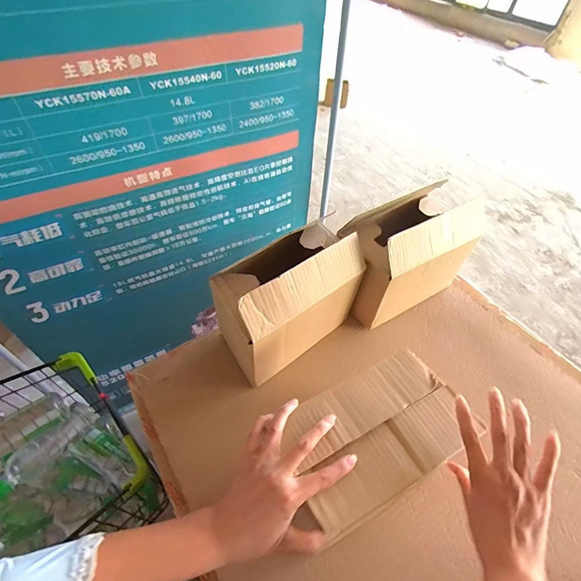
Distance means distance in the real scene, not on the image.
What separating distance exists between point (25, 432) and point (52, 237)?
14.93 inches

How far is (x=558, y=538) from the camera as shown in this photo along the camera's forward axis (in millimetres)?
478

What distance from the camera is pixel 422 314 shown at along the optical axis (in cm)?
70.2

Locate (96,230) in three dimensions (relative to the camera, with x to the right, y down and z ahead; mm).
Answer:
(-405, -126, 723)

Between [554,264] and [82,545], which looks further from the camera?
[554,264]

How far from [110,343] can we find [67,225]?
40.6 centimetres

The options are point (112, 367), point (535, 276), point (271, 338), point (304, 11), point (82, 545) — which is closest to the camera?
point (82, 545)

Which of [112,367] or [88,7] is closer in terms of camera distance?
[88,7]

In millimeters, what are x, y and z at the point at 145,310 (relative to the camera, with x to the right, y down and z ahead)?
(-400, 54, 958)

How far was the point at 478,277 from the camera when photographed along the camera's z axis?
1791 millimetres

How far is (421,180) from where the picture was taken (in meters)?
2.386

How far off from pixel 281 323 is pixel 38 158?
1.675 feet

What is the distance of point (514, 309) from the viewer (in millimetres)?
1682

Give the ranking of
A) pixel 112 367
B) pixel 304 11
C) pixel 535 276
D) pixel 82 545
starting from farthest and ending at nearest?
pixel 535 276 → pixel 112 367 → pixel 304 11 → pixel 82 545

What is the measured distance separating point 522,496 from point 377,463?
0.140m

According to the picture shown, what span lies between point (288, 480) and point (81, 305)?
2.350 feet

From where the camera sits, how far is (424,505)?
0.496 meters

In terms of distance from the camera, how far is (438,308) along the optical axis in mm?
711

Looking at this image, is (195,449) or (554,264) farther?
(554,264)

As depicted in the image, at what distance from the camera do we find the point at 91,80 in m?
0.562

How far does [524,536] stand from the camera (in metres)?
0.328

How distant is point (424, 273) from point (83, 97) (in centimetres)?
63.1

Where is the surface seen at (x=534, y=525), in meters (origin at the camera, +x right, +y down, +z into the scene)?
(0.233, 0.224, 0.331)
